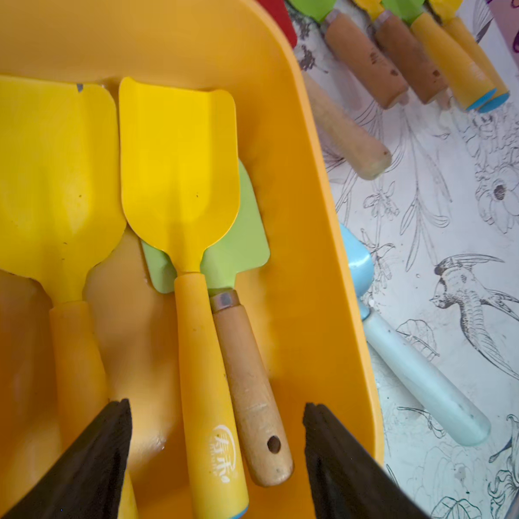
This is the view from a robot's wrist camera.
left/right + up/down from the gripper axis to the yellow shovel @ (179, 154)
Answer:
2.2 cm left / 6.1 cm up
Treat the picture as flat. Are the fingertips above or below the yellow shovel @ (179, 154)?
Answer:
below
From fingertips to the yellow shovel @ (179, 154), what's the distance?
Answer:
12.5 cm
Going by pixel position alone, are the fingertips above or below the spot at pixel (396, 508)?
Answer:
above
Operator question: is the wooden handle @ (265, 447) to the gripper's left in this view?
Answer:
nope
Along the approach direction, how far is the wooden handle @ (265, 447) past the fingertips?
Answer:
2.1 cm
